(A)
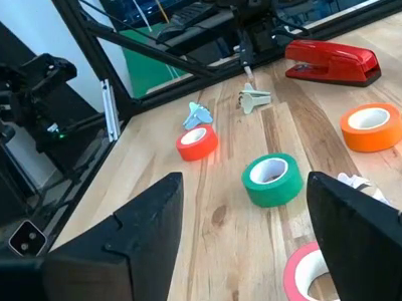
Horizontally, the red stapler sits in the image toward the right.
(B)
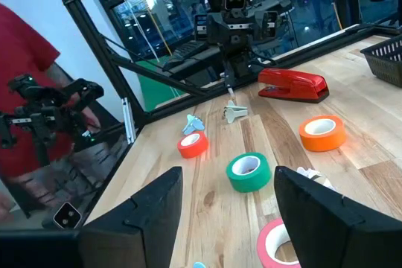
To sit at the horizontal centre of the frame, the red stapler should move left.
